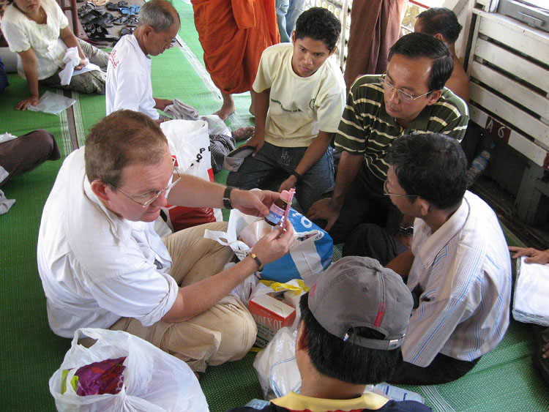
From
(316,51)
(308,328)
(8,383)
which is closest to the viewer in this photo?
(308,328)

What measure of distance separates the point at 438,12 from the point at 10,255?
279cm

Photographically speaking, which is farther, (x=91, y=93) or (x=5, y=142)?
(x=91, y=93)

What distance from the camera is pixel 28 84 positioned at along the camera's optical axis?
3742 millimetres

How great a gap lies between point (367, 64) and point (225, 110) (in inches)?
46.6

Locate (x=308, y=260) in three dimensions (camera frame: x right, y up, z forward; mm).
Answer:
(155, -250, 2012)

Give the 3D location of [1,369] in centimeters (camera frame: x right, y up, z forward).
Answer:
(-109, -65, 177)

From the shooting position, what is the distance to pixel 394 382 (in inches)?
68.2

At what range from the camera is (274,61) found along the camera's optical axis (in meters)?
2.57

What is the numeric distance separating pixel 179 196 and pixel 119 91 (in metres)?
0.90

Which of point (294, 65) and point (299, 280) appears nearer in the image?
point (299, 280)

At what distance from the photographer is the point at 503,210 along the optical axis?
2.80 metres

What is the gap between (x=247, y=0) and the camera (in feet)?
10.1

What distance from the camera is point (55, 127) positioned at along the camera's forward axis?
3.48 m

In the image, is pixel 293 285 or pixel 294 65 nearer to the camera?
pixel 293 285

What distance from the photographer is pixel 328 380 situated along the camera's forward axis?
3.12 ft

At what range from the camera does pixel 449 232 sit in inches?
58.2

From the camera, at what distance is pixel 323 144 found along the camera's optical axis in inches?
100.0

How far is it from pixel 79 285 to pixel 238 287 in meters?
0.70

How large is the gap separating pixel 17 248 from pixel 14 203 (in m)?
0.44

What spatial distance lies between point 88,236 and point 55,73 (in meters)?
3.20

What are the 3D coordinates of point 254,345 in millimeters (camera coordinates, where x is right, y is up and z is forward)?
(-86, -593, 1889)

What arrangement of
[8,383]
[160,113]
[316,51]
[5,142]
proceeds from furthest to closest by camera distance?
[160,113]
[5,142]
[316,51]
[8,383]
